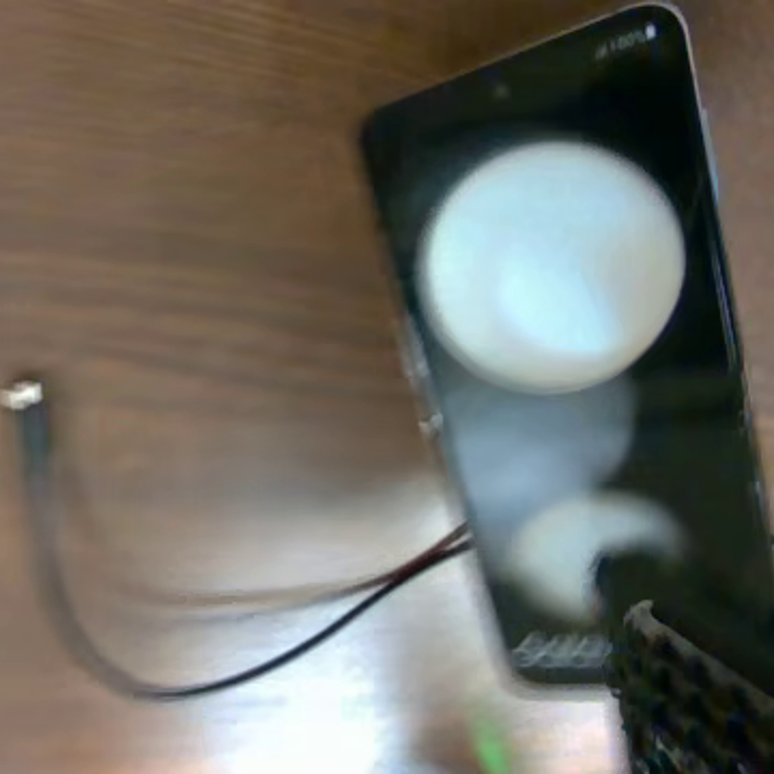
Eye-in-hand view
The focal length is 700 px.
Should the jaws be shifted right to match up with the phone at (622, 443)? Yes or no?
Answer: Yes
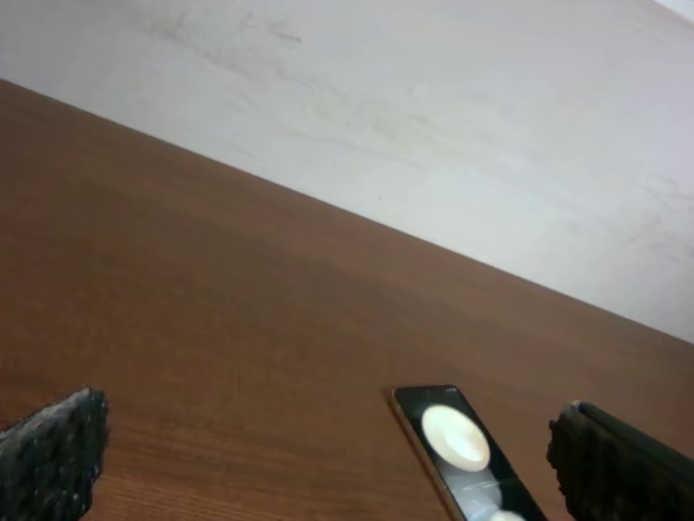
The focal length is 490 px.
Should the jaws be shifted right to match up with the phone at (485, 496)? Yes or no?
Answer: Yes
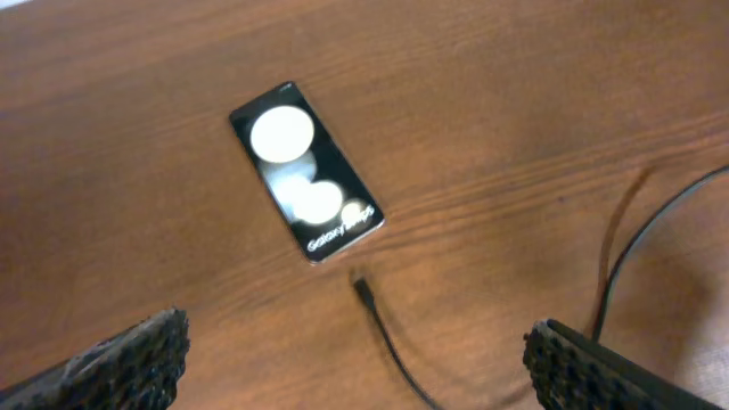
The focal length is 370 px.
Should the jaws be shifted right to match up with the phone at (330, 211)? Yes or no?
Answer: No
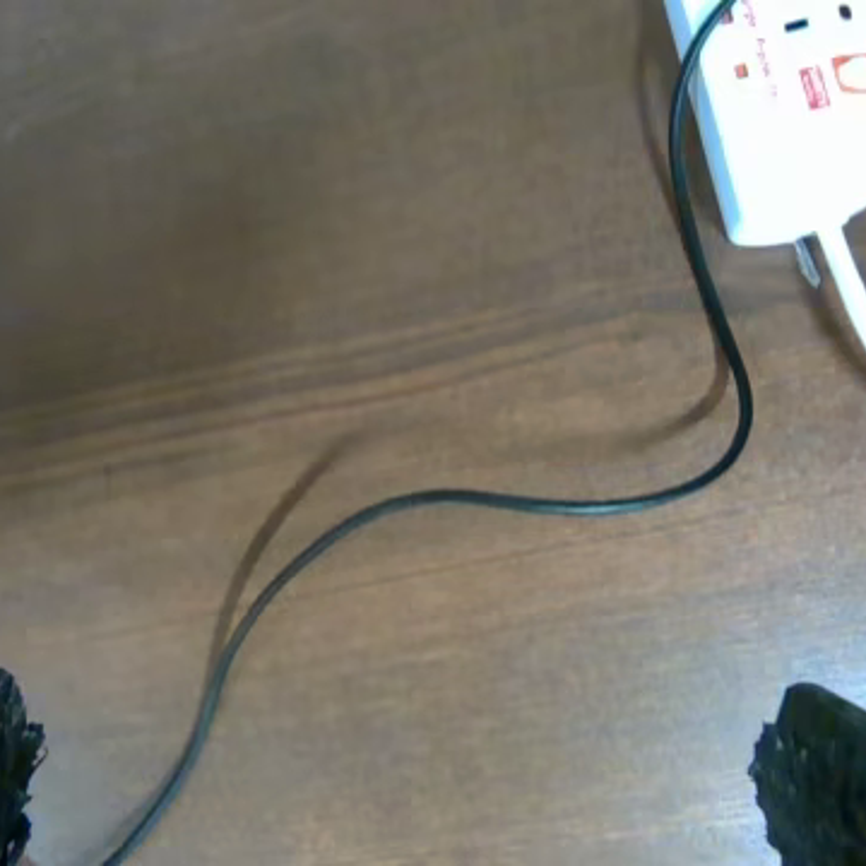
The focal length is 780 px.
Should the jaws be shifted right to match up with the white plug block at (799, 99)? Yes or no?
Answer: Yes
